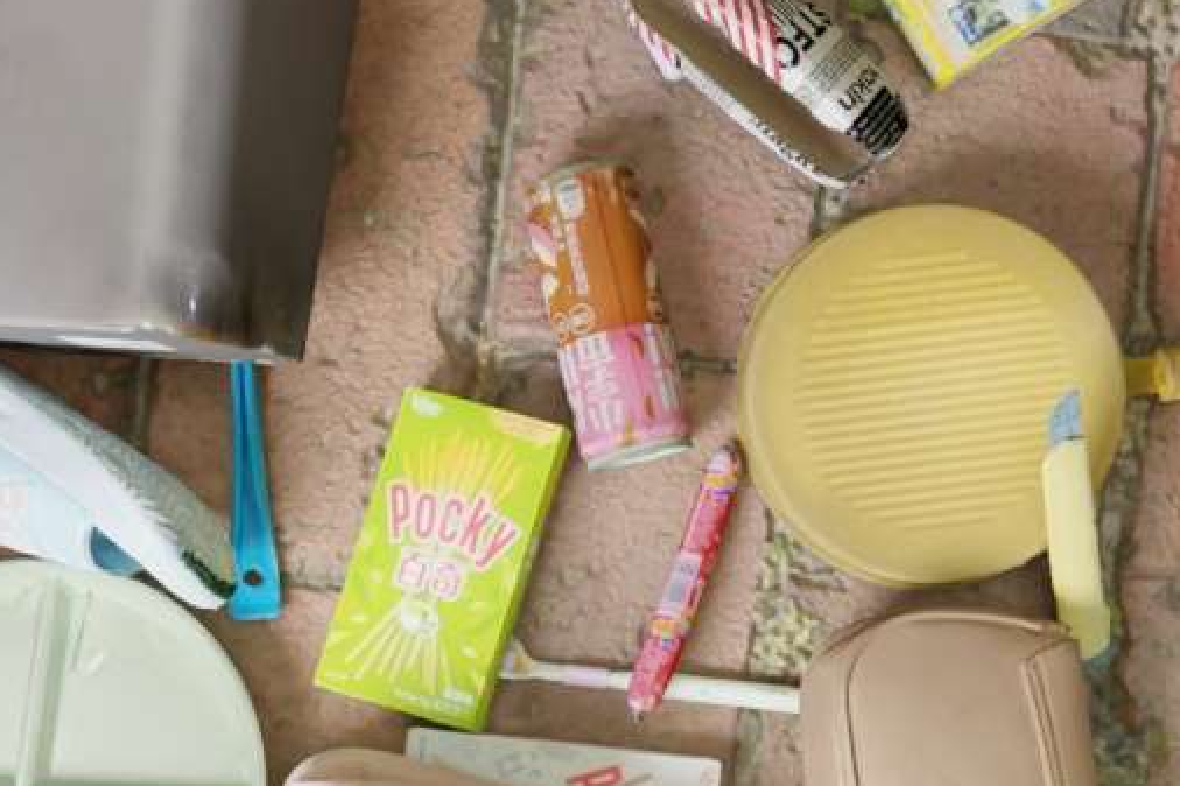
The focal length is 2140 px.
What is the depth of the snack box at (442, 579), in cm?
105.2
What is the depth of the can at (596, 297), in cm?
106.4
